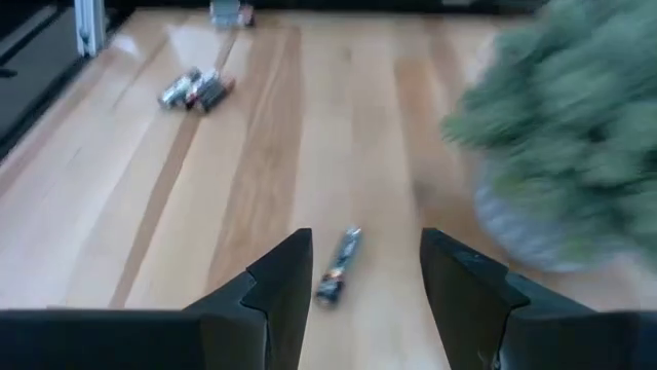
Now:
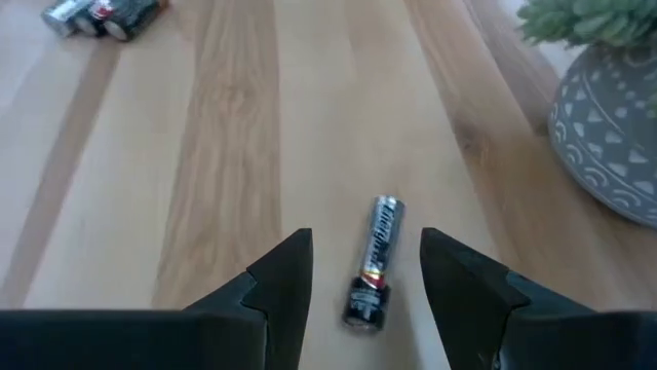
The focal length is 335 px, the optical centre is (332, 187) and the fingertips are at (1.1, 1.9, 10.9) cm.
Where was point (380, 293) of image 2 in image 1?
[338, 284]
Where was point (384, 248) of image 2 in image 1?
[345, 258]
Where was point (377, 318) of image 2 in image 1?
[333, 298]
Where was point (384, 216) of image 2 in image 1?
[349, 239]
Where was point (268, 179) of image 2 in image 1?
[284, 210]
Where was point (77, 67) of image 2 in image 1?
[173, 131]
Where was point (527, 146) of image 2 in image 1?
[462, 202]
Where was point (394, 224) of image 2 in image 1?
[355, 244]
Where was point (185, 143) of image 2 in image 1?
[235, 184]
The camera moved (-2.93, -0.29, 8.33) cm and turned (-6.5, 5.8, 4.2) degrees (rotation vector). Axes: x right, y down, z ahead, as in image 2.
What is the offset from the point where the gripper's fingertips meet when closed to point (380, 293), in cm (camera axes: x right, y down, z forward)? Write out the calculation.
In image 1: (338, 284)
Lens distortion: small
With the camera's turn undone = (338, 284) rotated by (6.5, -5.8, -4.2) degrees = (310, 245)
Parallax in x = 310 - 380 = -70 px
Pixels from centre = 310 - 332 = -22 px
Depth = (focal length · move right - pixels from centre · move ahead) / parallax = (335 · (-2.93) - (-22) · 8.33) / (-70) = (-981.55 - (-183.26)) / (-70) = -798.29 / (-70) = 11.4 cm
Right of the camera = (x - centre x) · depth / focal length = (380 - 332) · 11.4 / 335 = 1.6 cm
Down from the camera = (y - centre y) · depth / focal length = (293 - 187) · 11.4 / 335 = 3.6 cm
Offset = (right, down, depth) - fingertips = (1.6, 3.6, 11.4) - (1.1, 1.9, 10.9) = (0.5, 1.7, 0.5) cm
Between the fingers? no
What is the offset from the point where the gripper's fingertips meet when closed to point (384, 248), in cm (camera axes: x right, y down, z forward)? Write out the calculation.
In image 1: (345, 258)
Lens distortion: small
With the camera's turn undone = (345, 258) rotated by (6.5, -5.8, -4.2) degrees = (315, 219)
Parallax in x = 315 - 384 = -69 px
Pixels from centre = 315 - 332 = -17 px
Depth = (focal length · move right - pixels from centre · move ahead) / parallax = (335 · (-2.93) - (-17) · 8.33) / (-69) = (-981.55 - (-141.61)) / (-69) = -839.94 / (-69) = 12.2 cm
Right of the camera = (x - centre x) · depth / focal length = (384 - 332) · 12.2 / 335 = 1.9 cm
Down from the camera = (y - centre y) · depth / focal length = (248 - 187) · 12.2 / 335 = 2.2 cm
Offset = (right, down, depth) - fingertips = (1.9, 2.2, 12.2) - (1.1, 1.9, 10.9) = (0.8, 0.3, 1.3) cm
Between the fingers? maybe
